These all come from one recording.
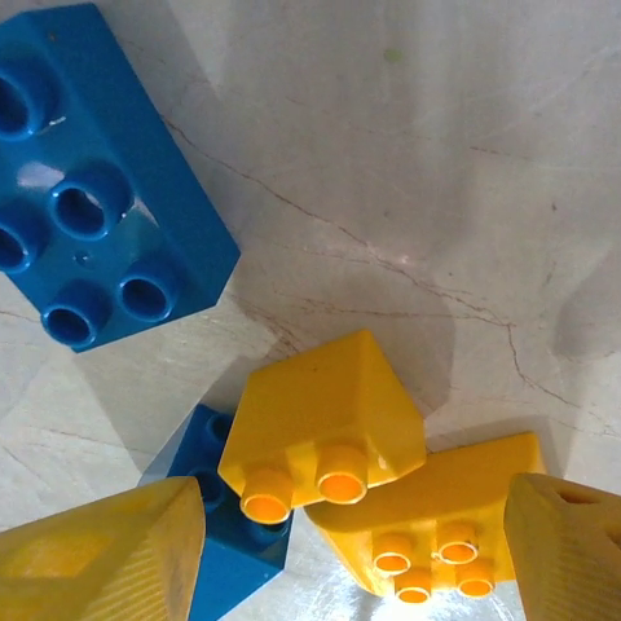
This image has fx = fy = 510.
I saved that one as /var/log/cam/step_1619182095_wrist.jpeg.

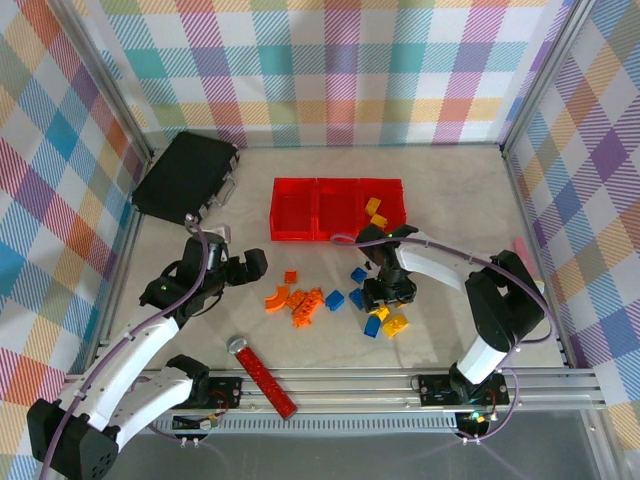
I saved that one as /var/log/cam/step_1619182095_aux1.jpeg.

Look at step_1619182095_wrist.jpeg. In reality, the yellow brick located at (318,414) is 45 millimeters wide.
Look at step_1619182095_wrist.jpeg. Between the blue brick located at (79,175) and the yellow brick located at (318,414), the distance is 56 millimeters.
